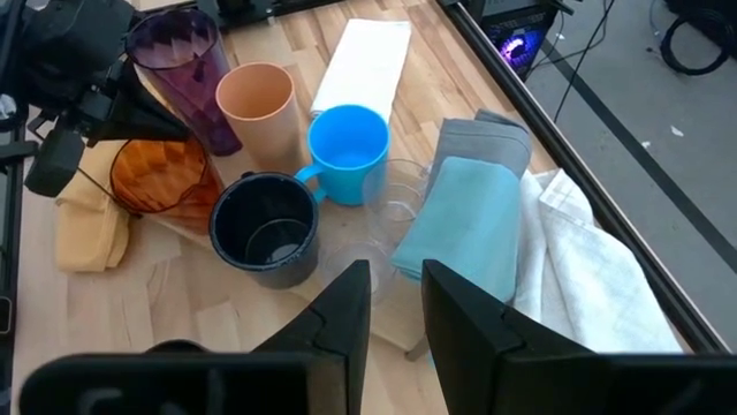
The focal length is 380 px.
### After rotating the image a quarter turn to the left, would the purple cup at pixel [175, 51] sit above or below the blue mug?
below

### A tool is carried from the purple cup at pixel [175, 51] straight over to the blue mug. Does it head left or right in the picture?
right

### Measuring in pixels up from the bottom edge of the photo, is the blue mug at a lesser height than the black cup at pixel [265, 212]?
no

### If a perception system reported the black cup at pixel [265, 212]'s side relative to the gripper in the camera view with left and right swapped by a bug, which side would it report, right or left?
right

